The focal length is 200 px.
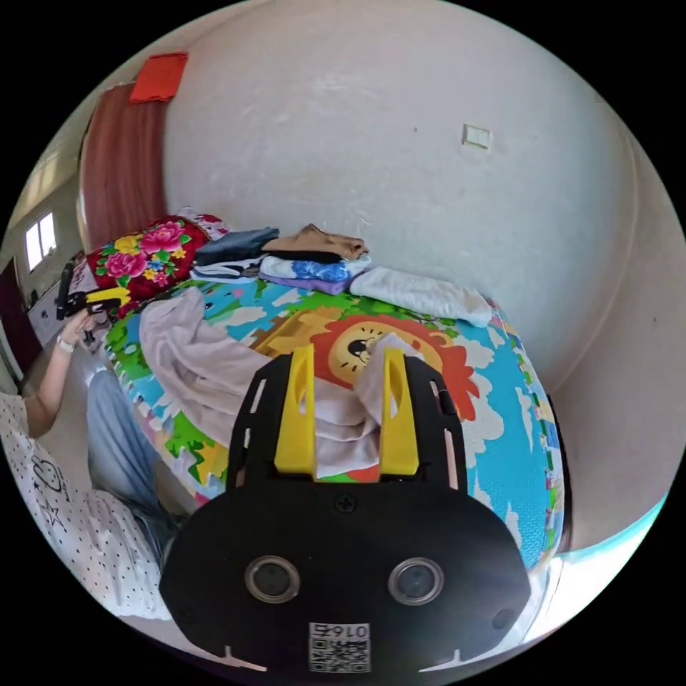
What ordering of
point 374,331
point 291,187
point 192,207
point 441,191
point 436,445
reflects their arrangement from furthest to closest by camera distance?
point 192,207 > point 291,187 > point 441,191 > point 374,331 > point 436,445

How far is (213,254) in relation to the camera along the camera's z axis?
2.559 feet

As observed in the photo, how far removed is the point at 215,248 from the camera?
784 millimetres

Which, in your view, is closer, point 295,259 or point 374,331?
point 374,331

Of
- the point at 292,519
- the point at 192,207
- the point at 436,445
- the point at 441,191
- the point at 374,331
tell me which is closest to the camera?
the point at 292,519

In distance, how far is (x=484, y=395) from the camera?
1.389ft

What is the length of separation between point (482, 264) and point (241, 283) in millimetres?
1210

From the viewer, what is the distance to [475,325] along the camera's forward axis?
646 mm

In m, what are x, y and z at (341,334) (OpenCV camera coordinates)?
(-0.016, -0.049, 0.586)

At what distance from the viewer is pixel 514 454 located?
29.8 centimetres

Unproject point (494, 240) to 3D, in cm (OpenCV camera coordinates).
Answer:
(74.2, -55.1, 75.4)

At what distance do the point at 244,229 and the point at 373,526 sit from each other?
1.53m

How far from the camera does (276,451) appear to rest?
2.46 inches

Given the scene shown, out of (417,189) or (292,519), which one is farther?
(417,189)

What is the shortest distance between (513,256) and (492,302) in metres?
0.28

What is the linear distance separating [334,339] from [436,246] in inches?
30.33

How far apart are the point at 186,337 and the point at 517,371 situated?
0.97 meters

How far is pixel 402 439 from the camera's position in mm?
67

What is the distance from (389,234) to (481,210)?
0.49m

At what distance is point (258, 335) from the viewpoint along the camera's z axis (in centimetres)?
56.0

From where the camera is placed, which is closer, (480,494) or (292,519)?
(292,519)

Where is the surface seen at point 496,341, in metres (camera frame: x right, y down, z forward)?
(0.543, -0.035, 0.607)

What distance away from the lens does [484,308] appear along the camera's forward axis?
0.61m
